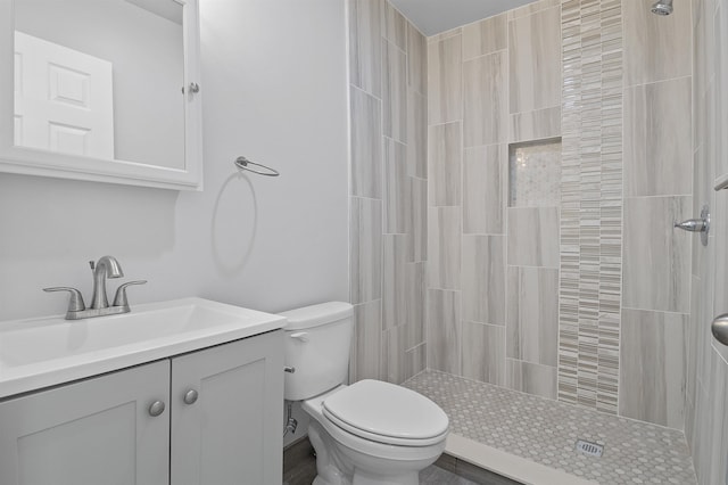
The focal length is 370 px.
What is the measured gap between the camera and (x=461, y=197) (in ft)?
8.39

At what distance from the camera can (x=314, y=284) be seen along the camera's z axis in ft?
5.96

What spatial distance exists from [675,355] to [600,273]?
526 millimetres

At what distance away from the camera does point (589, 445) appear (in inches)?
70.0

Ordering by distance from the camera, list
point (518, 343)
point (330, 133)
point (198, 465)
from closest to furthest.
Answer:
point (198, 465) → point (330, 133) → point (518, 343)

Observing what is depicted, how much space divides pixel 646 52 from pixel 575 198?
2.68ft

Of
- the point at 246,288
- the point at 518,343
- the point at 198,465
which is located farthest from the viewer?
the point at 518,343

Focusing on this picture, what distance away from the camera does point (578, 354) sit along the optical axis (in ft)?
7.08

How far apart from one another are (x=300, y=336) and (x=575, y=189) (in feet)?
5.85

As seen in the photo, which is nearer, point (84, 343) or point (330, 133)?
point (84, 343)

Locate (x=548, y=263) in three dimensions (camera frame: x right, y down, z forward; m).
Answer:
(1.13, 0.13, 2.25)

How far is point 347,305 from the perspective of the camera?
1.70 meters

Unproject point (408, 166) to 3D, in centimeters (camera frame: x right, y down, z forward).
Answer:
(30, -51, 249)

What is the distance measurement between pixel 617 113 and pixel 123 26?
7.57 ft

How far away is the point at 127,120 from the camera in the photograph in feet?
3.70

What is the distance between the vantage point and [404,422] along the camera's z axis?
1294 millimetres

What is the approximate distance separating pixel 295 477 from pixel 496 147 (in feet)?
7.14

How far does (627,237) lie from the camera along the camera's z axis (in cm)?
202

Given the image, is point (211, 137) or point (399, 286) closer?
point (211, 137)

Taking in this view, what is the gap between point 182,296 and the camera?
129cm

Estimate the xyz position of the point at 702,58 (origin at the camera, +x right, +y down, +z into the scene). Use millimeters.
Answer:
(1428, -775, 1558)

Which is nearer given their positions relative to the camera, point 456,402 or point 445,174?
point 456,402

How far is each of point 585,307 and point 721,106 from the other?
52.5 inches
